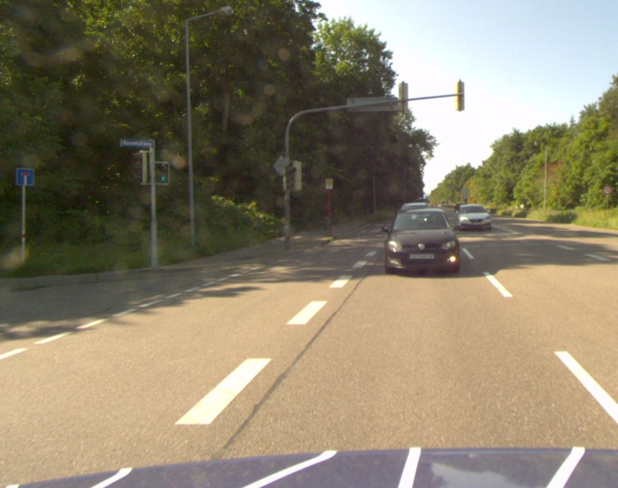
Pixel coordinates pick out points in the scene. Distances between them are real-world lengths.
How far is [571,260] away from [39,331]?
11278mm

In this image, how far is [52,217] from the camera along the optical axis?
20.4 m

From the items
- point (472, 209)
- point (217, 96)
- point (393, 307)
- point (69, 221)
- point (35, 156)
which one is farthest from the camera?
point (217, 96)

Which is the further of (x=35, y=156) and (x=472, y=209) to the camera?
(x=472, y=209)

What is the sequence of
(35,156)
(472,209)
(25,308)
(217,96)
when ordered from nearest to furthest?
1. (25,308)
2. (35,156)
3. (472,209)
4. (217,96)

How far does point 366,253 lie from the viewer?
55.4ft

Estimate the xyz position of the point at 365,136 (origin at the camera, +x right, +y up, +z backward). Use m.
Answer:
(5.43, 9.82, -43.36)

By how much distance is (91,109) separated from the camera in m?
21.9

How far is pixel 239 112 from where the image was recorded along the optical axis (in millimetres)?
33298

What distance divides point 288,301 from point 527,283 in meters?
4.62

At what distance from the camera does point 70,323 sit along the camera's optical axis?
8.31m

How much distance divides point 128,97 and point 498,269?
67.0 ft

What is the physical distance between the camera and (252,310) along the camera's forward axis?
8.33m

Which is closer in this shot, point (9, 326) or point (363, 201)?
point (9, 326)

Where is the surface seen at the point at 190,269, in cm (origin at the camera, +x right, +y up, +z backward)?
(-326, -69, -1557)

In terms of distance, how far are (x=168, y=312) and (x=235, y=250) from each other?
39.9 feet

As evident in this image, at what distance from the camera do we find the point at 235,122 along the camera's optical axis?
32.5 m

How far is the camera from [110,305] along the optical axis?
9757 millimetres

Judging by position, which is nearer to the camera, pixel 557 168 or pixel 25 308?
pixel 25 308

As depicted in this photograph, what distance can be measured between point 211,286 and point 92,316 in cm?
302

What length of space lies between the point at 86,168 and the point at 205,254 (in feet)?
29.1

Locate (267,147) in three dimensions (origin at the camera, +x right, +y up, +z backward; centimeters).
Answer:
(-218, 595, -3063)

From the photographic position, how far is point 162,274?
47.7 ft
